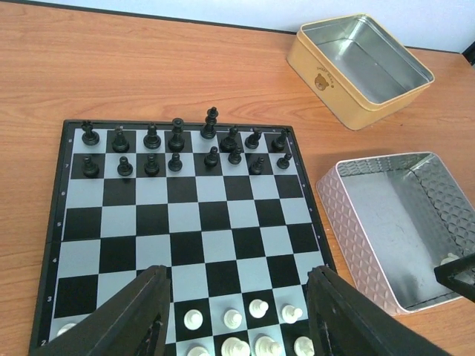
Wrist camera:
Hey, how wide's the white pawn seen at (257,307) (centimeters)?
1.6cm.
